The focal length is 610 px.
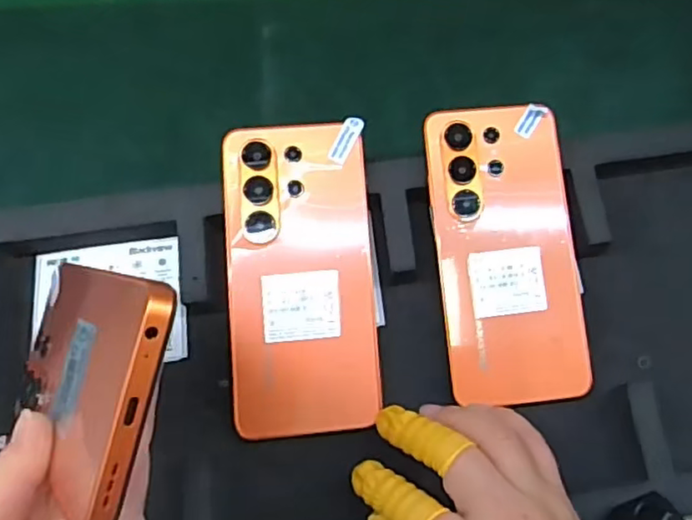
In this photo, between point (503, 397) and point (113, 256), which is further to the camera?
point (113, 256)

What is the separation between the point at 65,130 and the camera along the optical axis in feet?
1.403

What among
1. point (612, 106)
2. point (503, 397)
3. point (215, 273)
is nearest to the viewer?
point (503, 397)

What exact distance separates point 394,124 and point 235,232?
0.412ft

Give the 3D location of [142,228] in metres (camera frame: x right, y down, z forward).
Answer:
(-0.113, -0.018, 0.378)

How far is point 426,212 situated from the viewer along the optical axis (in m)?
0.354

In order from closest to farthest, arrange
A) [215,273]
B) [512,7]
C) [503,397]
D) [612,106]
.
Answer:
[503,397] < [215,273] < [612,106] < [512,7]

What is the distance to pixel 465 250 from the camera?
1.125 feet

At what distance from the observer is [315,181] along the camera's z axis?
35.6cm

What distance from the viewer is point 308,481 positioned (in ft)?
1.050

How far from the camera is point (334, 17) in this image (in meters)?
0.450

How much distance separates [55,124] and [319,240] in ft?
0.657

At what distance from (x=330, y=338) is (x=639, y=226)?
0.203 m

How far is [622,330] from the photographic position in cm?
34.7

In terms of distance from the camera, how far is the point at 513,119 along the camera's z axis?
353mm

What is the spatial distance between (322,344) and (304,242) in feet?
0.187

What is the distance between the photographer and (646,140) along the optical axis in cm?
37.2

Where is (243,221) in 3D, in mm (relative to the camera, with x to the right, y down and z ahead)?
(-54, -21, 354)

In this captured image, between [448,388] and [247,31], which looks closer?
[448,388]

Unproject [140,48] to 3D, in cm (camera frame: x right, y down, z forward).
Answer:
(-13.4, -14.2, 44.5)

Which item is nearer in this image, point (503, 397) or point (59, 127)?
point (503, 397)

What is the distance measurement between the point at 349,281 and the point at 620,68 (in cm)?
25.5

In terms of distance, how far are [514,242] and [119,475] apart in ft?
0.757
